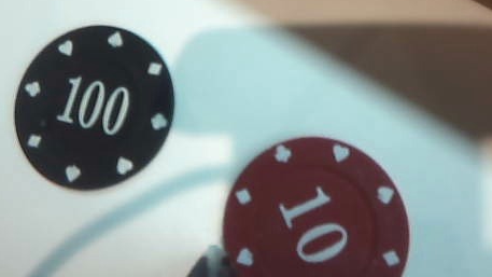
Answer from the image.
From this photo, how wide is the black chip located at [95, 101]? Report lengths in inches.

1.5 inches

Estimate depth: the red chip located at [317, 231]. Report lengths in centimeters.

10.3 centimeters

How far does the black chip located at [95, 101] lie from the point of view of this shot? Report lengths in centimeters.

11.4 centimeters

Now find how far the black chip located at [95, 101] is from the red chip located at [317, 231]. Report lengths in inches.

2.3 inches

